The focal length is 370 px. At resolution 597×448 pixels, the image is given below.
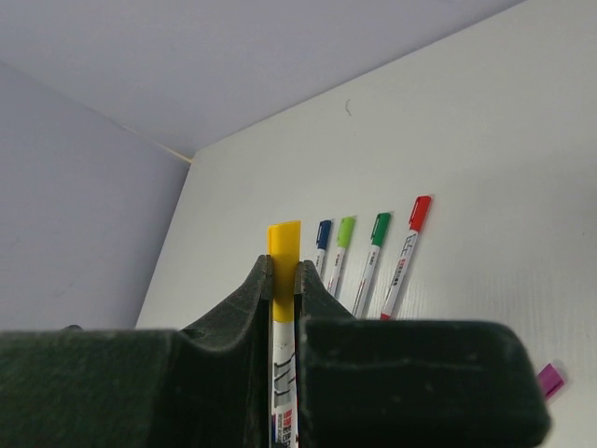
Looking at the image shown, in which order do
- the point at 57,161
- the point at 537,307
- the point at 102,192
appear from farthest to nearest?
the point at 102,192 → the point at 57,161 → the point at 537,307

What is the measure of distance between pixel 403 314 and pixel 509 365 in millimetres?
356

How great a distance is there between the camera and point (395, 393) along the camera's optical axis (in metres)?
0.030

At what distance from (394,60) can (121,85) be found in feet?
1.677

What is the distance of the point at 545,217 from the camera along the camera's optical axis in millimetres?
314

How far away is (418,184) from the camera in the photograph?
418 millimetres

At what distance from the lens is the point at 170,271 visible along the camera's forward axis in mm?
748

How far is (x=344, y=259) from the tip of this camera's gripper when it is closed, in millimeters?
305

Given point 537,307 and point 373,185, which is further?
point 373,185

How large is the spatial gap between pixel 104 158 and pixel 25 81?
194 mm

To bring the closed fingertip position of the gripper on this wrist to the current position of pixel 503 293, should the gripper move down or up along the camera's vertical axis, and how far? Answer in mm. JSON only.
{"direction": "down", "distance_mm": 45}

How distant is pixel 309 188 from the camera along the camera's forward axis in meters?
0.548

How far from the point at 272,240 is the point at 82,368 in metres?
0.114

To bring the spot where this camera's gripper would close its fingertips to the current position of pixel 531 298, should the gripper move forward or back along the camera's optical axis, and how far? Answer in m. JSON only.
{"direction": "forward", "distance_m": 0.149}

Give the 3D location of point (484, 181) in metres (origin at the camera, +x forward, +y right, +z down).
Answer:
(0.365, 0.179, -0.040)

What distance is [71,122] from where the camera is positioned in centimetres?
76.3

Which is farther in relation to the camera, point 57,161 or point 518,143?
point 57,161

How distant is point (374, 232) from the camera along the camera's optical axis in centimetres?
42.4

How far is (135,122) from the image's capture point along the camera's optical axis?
2.696 feet

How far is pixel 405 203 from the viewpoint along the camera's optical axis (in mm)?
420

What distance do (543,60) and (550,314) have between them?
258 mm

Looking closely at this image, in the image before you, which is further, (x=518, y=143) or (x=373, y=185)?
(x=373, y=185)

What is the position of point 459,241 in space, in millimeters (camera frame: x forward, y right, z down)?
(359, 151, 20)

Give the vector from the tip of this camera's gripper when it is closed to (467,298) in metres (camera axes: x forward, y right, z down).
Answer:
(0.183, 0.151, 0.053)

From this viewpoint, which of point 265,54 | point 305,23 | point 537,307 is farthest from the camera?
point 265,54

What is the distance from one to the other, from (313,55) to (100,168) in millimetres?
539

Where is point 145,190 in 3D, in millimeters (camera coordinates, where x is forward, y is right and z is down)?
(863, -377, -72)
